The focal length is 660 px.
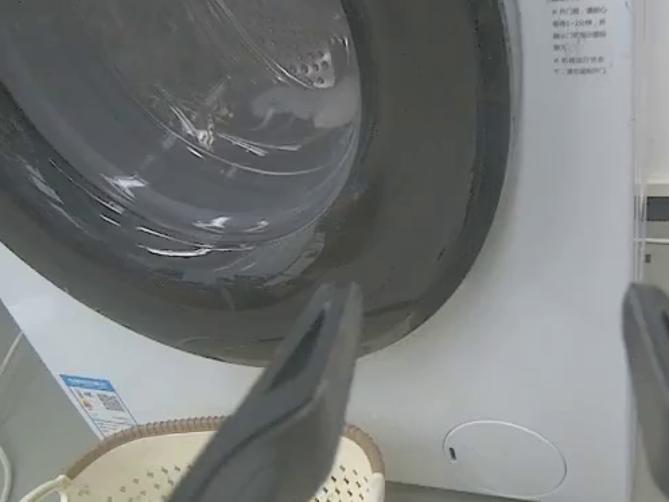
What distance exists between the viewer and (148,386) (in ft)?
2.39

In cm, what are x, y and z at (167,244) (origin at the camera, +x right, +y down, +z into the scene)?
(-13.0, -0.5, 56.4)

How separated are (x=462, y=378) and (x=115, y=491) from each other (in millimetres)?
353

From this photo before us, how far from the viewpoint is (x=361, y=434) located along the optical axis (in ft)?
1.89

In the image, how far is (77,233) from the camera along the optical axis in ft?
1.91

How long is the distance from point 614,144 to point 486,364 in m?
0.22

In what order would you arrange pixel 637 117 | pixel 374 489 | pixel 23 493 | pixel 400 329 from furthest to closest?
1. pixel 23 493
2. pixel 374 489
3. pixel 400 329
4. pixel 637 117

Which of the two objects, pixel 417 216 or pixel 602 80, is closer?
pixel 602 80

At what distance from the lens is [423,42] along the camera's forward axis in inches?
13.56

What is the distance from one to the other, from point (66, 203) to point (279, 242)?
18.7cm

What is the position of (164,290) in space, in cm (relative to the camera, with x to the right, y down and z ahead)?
(-13.2, 3.1, 56.0)

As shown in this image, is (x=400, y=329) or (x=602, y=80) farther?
(x=400, y=329)

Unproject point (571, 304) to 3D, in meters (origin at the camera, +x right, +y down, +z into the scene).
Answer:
(0.168, 0.038, 0.451)

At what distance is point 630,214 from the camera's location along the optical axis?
1.286 ft

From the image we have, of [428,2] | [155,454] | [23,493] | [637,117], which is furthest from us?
[23,493]

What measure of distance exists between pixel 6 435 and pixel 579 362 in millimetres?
802

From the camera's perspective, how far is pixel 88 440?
904 mm

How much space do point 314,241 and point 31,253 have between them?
27.3cm

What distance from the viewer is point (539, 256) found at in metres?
0.44

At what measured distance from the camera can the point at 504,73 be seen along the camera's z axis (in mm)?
327

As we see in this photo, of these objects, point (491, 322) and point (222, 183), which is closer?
point (491, 322)

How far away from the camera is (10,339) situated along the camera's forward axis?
3.831 feet

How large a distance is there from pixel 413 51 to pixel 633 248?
0.19 metres
